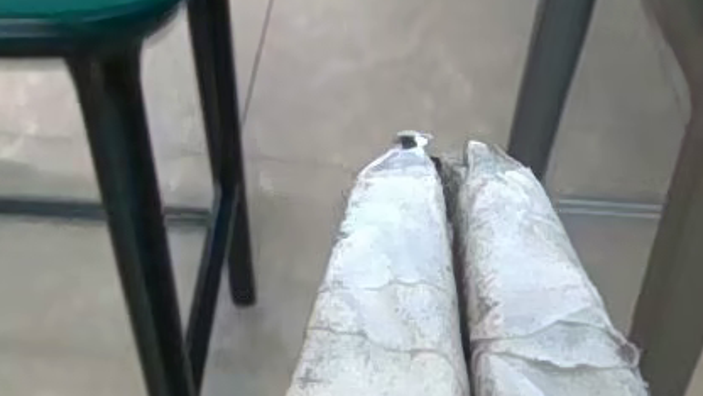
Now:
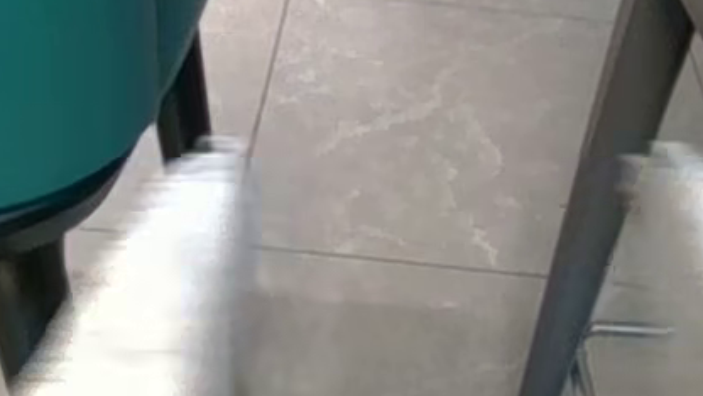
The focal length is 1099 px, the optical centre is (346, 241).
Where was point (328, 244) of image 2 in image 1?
[321, 158]
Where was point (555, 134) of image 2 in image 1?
[520, 70]
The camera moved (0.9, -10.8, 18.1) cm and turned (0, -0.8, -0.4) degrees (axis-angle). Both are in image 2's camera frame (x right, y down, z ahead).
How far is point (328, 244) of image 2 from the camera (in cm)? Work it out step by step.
In image 1: (321, 158)
Lens distortion: small
With the camera's turn undone = (321, 158) rotated by (0, 0.8, 0.4) degrees = (337, 158)
Parallax in y = 158 - 244 = -86 px
Pixels from centre = 158 - 241 = -83 px
Depth = (focal length · move down - pixels from centre · move ahead) / parallax = (1099 · (-10.8) - (-83) · 18.1) / (-86) = (-11869.2 - (-1502.3)) / (-86) = -10366.9 / (-86) = 120.5 cm
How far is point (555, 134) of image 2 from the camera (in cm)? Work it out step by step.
In image 1: (520, 70)
Lens distortion: small
With the camera's turn undone = (520, 70) rotated by (0, 0.8, 0.4) degrees = (537, 71)
Parallax in y = 71 - 134 = -63 px
Pixels from centre = 71 - 241 = -170 px
Depth = (focal length · move down - pixels from centre · move ahead) / parallax = (1099 · (-10.8) - (-170) · 18.1) / (-63) = (-11869.2 - (-3077)) / (-63) = -8792.2 / (-63) = 139.6 cm
